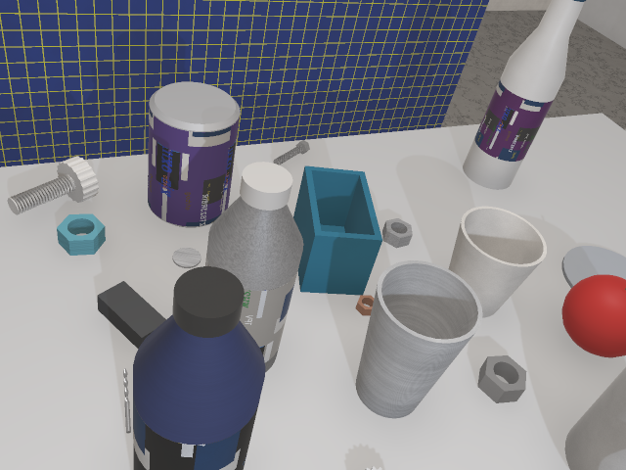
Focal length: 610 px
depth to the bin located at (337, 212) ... 23 inches
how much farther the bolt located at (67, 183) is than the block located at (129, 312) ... 3 inches
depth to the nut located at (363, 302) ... 20 inches
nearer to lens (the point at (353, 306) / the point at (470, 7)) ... the point at (353, 306)
